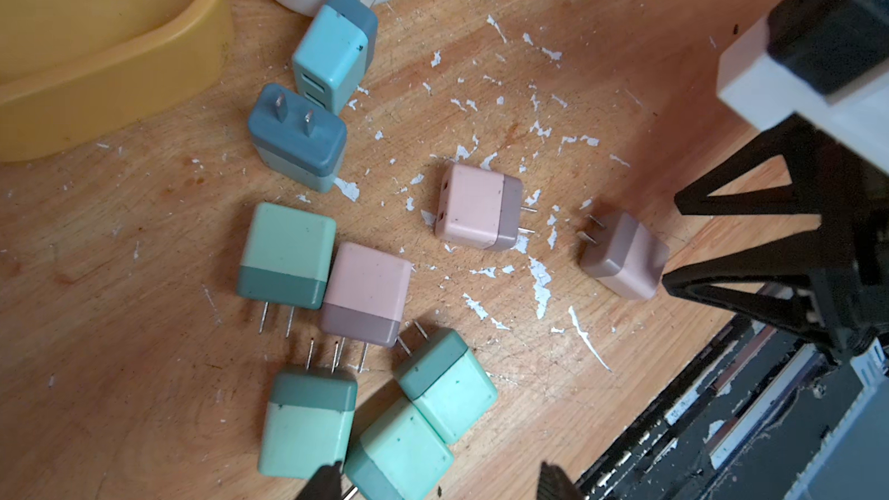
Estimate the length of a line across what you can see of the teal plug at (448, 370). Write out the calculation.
Real size ≈ 4.1 cm
Endpoints: (411, 400), (472, 353)
Size in pixels = √((472 − 411)² + (400 − 353)²) = 77 px
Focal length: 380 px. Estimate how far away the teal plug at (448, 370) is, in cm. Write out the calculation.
Distance from the camera = focal length × real size / size in pixels = 380 × 4.1 / 77 = 20.2 cm
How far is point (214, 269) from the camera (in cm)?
20.0
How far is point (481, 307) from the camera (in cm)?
24.0
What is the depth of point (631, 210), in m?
0.280
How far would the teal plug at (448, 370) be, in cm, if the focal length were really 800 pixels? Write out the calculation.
Distance from the camera = focal length × real size / size in pixels = 800 × 4.1 / 77 = 42.6 cm
